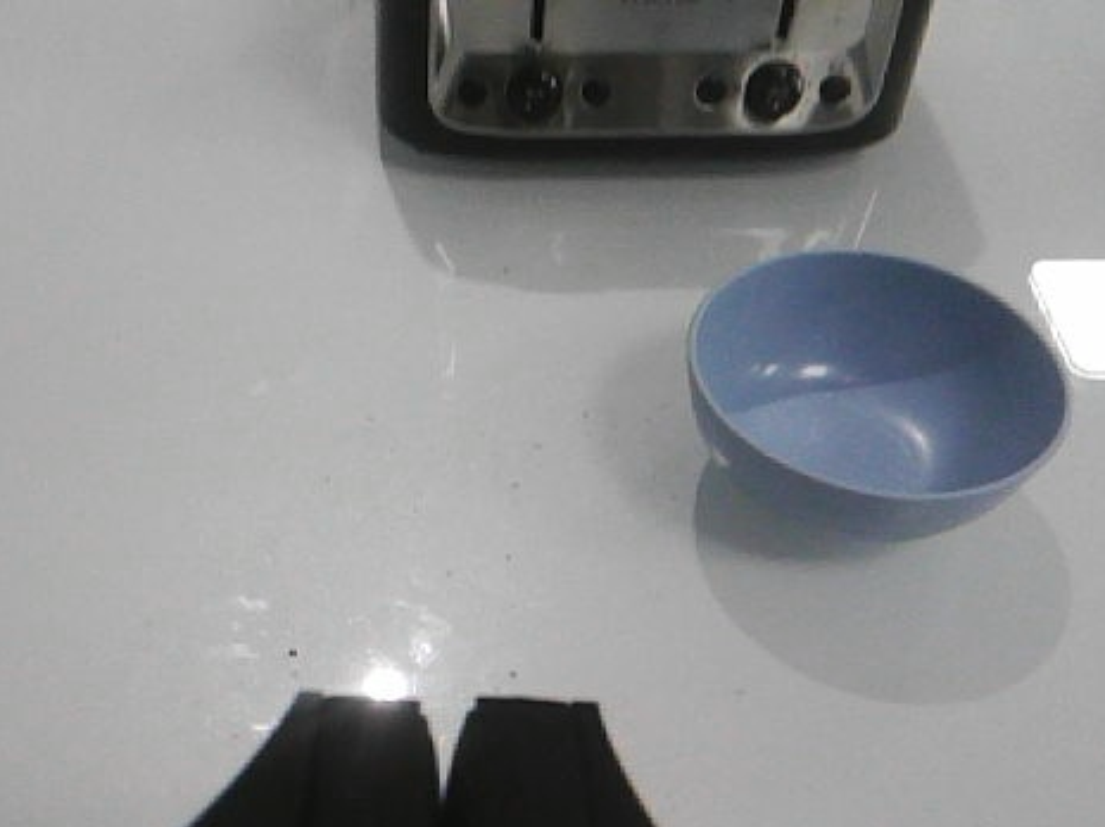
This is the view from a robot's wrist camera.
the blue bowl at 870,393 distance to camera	0.484 meters
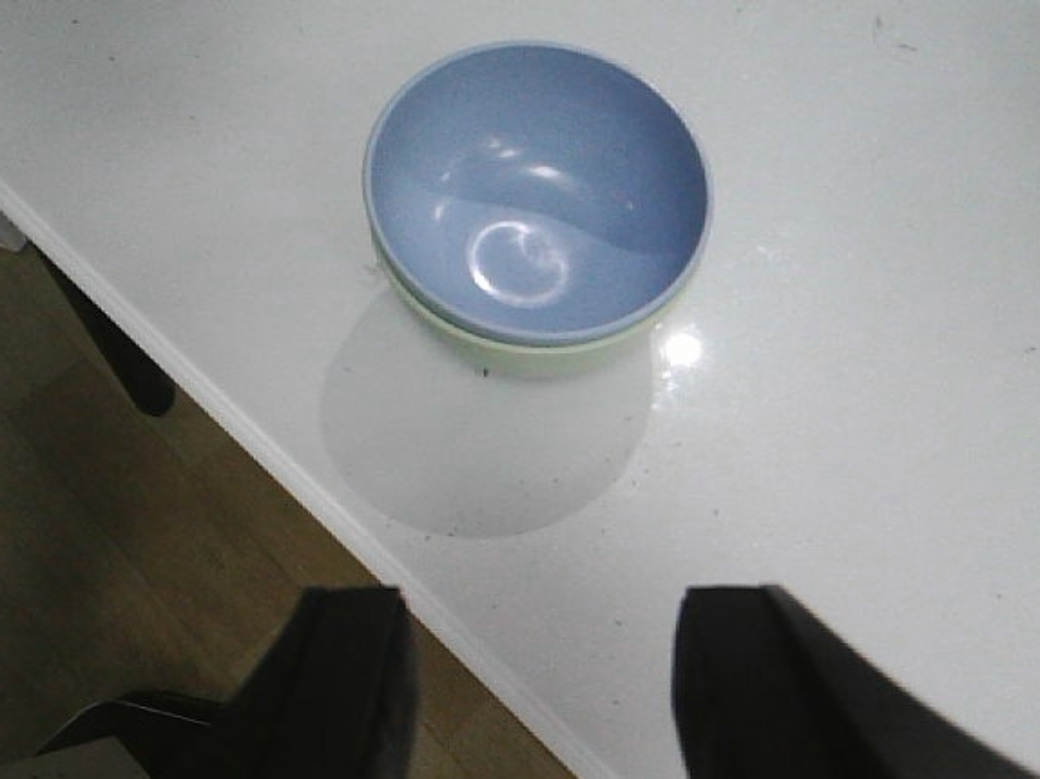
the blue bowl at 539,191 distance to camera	0.406 meters
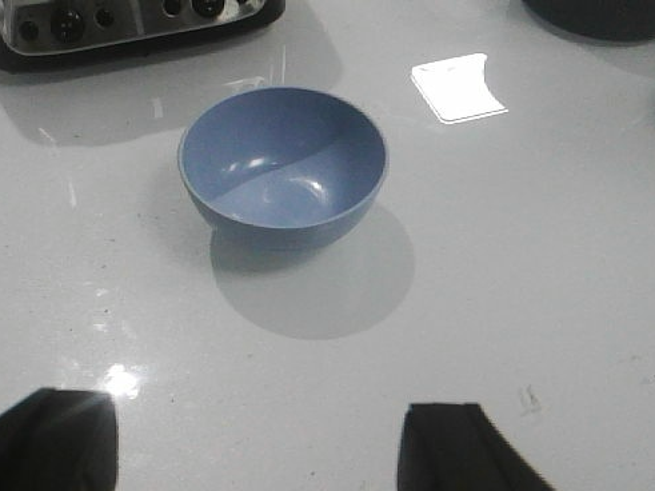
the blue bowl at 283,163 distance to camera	0.481 meters
